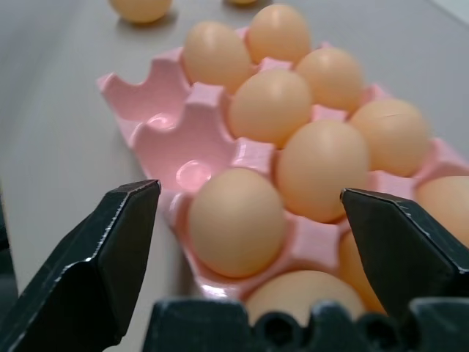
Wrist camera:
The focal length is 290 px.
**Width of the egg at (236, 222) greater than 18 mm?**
yes

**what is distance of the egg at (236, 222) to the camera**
roughly 10.8 cm

